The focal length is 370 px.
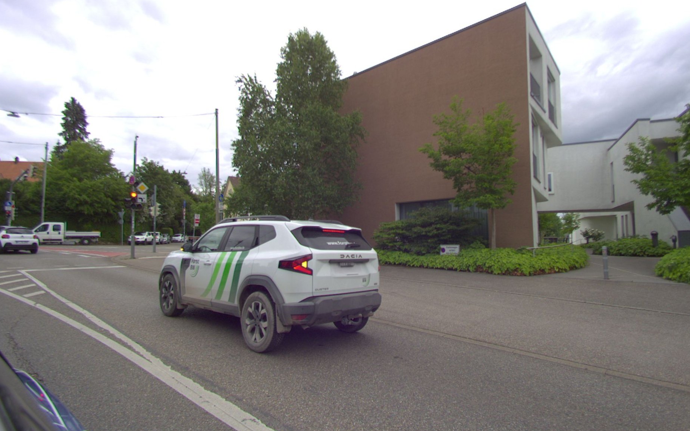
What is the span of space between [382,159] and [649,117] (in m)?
13.9

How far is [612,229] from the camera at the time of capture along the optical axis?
112 ft

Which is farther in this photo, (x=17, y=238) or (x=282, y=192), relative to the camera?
(x=17, y=238)

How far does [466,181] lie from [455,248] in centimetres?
371

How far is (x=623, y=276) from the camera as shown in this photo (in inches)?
424

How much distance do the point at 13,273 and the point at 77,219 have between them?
3314cm

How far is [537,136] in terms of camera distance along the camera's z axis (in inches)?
665

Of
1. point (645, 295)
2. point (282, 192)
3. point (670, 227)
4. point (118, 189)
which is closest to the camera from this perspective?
point (645, 295)

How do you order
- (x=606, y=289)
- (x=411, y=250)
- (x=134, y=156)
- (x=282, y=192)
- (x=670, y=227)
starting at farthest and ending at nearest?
(x=134, y=156) > (x=670, y=227) > (x=282, y=192) > (x=606, y=289) > (x=411, y=250)

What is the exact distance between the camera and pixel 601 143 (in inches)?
1027

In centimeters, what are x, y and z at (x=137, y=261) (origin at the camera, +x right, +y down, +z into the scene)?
(-957, 206, 1713)

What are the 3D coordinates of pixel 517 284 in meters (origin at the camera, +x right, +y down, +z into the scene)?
(4.64, 1.80, 10.04)

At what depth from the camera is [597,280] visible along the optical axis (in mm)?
10104

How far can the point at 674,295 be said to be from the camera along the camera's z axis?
8.07m

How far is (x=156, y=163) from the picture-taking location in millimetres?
52139

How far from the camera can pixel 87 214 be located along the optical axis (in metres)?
39.8

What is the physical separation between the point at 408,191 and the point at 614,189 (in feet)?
55.1

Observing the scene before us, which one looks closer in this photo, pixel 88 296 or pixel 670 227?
pixel 88 296

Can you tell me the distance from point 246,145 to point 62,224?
30626 mm

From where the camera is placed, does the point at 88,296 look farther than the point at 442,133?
No

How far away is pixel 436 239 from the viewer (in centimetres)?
1427

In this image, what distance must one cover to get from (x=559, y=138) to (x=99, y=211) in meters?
42.7

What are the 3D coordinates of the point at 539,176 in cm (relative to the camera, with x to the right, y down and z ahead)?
(875, -171, 1671)
